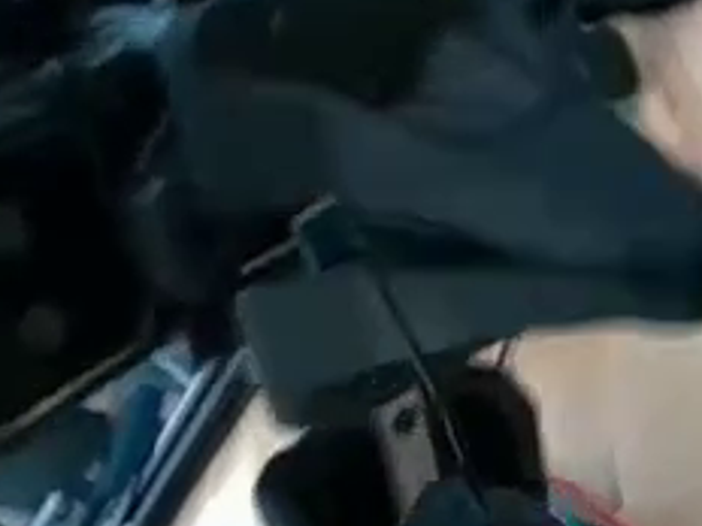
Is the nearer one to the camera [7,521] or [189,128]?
[189,128]

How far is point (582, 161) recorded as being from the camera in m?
0.11

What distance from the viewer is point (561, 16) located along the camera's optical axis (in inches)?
12.85

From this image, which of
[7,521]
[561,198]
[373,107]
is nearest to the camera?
[561,198]

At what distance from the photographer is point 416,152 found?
0.12m

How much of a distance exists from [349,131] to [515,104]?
23 millimetres

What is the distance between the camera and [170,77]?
145 mm

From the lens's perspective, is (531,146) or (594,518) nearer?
(531,146)

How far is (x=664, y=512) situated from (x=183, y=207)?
11.2cm

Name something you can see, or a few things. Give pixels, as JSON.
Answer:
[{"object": "thin dark ziptie", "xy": [419, 382]}]

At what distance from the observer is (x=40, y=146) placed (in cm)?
16.2

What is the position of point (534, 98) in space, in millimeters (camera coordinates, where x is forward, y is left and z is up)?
(122, -23, 20)

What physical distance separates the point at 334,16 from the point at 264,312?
1.81 inches

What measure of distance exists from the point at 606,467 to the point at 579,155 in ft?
0.40

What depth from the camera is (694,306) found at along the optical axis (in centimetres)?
11.0

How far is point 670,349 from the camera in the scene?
0.21 meters

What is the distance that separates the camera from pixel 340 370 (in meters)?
0.16

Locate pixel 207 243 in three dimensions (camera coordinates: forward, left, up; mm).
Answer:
(161, 23, 3)
